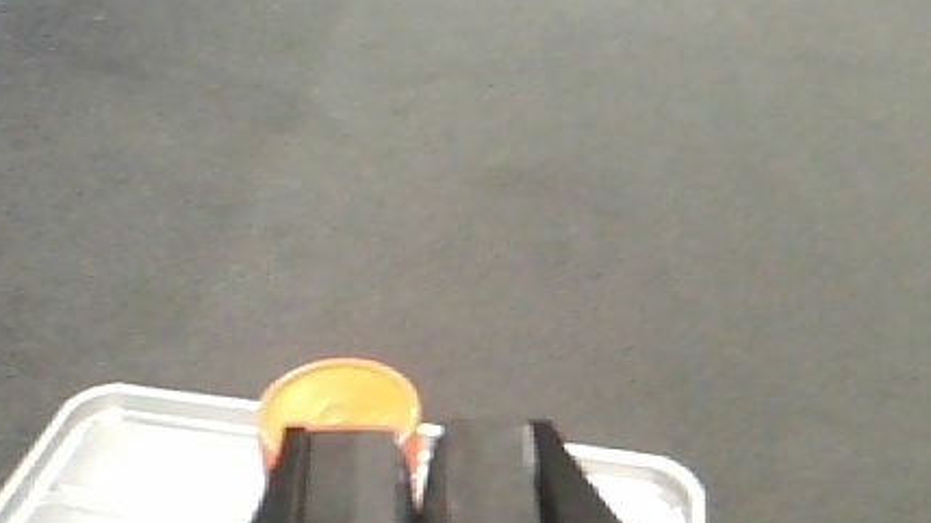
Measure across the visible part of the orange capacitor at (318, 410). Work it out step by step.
Physical size ≈ 4.6 cm
Edge pixels: (256, 418), (420, 397)
Size in the image = √((420 − 256)² + (418 − 397)²) = 165 px
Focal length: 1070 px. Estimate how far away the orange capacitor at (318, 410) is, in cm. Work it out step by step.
Depth = focal length × physical size ÷ size in the image = 1070 × 4.6 ÷ 165 = 29.8 cm
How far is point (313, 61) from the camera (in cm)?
69.2
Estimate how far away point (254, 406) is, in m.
0.411
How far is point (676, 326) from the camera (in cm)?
46.0
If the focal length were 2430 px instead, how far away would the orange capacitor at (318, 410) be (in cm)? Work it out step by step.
Depth = focal length × physical size ÷ size in the image = 2430 × 4.6 ÷ 165 = 67.7 cm
